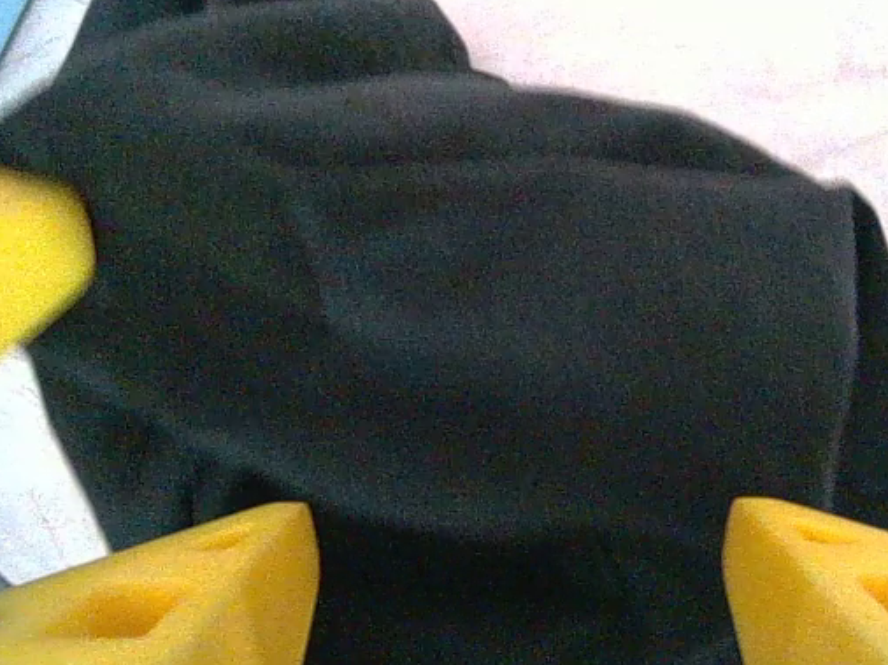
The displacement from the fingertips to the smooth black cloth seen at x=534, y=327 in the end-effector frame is 3 mm right, 12 mm up and 35 mm forward.
